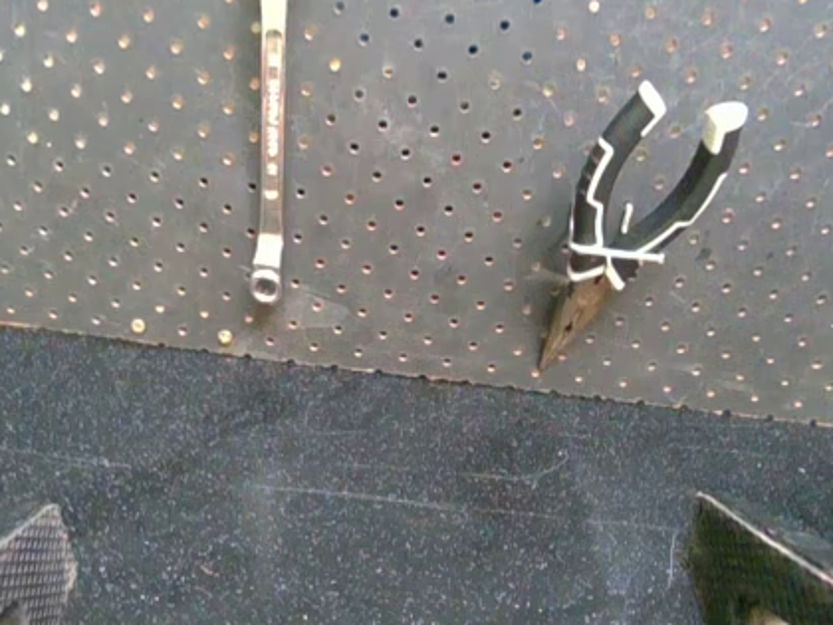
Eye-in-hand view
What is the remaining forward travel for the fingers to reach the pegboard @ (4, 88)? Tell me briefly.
0.26 m forward.
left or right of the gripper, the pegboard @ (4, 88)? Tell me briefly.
Left, that's it.
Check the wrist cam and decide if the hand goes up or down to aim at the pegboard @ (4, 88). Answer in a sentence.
Shift up, then it points at the pegboard @ (4, 88).
